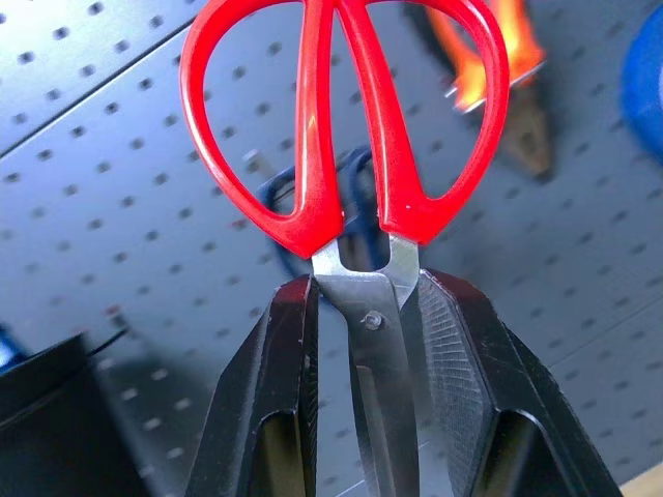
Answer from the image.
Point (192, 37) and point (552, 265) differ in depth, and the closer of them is point (192, 37).
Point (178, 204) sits 10.7 in from the camera.
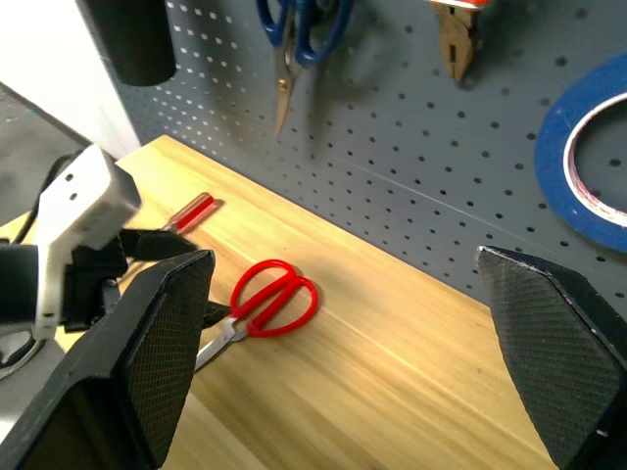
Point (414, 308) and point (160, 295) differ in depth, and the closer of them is point (160, 295).
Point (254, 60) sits 15.7 in from the camera.
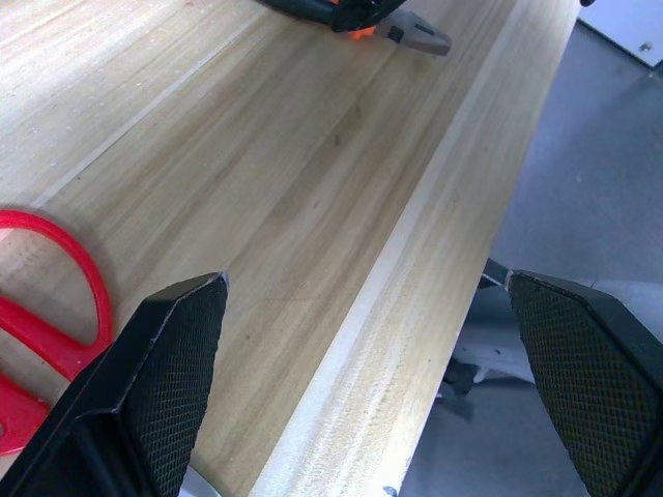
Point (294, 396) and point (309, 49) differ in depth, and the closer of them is point (294, 396).
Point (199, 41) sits 9.4 in from the camera.
